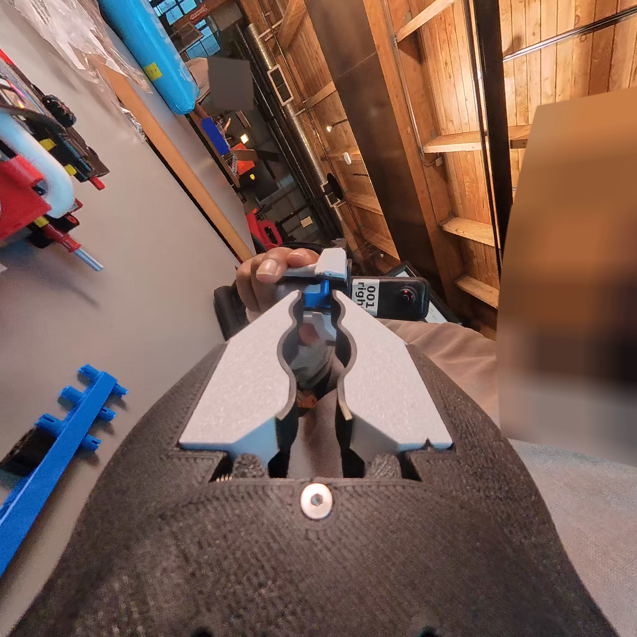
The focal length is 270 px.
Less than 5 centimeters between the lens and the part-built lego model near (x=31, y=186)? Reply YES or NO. NO
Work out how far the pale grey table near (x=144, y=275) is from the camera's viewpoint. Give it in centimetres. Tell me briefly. Somewhere near 23.4 centimeters.
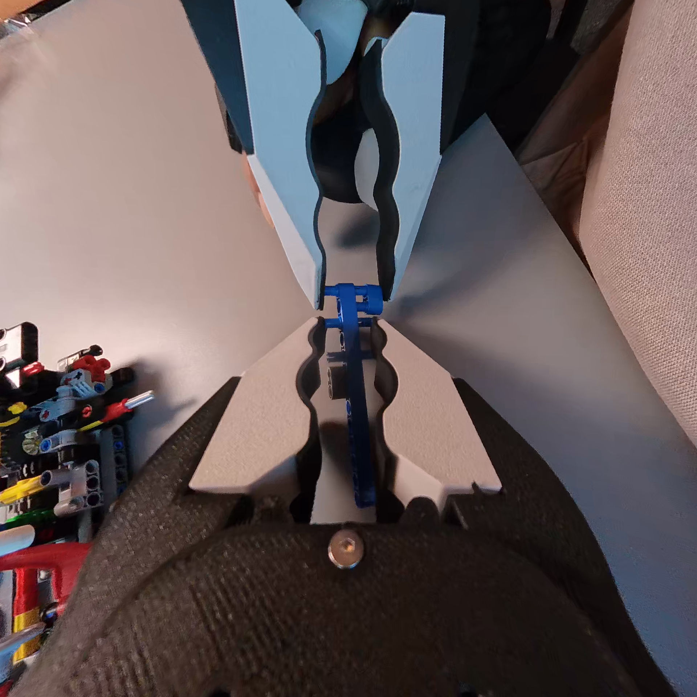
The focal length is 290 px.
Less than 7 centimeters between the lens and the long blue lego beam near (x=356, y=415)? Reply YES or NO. NO
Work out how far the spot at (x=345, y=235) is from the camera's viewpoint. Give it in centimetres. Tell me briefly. Somewhere near 17.6 centimeters.
